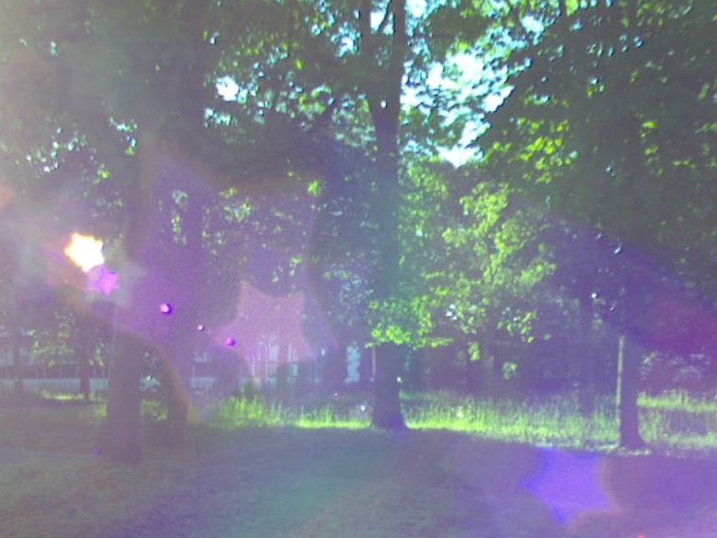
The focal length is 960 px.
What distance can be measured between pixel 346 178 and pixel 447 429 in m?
8.53

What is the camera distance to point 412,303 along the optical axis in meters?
19.4

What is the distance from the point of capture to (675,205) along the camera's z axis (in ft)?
29.5

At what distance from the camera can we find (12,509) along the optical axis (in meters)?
8.53

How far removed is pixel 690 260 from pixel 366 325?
10.4 meters

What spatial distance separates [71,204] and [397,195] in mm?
6337

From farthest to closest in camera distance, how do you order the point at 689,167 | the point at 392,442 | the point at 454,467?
the point at 392,442
the point at 454,467
the point at 689,167

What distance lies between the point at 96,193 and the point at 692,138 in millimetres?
13587

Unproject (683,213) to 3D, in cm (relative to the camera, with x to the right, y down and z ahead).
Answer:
(292, -46, 902)

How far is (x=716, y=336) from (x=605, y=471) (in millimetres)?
26950

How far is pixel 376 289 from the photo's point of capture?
1945 cm

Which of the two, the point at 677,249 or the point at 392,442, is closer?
the point at 677,249

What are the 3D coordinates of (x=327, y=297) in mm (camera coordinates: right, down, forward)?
(-550, 504, 16835)

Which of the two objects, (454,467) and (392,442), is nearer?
(454,467)

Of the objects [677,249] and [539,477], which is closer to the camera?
[677,249]

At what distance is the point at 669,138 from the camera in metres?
8.76

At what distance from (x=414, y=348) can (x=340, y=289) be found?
3.27 m

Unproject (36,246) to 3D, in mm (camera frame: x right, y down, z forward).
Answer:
(-5167, -348, 15185)

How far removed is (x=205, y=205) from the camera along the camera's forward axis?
9.67m

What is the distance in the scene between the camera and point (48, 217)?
15.3 m

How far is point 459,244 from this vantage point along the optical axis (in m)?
35.6

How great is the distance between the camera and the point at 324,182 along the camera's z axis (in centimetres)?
1548

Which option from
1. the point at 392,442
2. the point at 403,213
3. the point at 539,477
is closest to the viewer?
the point at 539,477
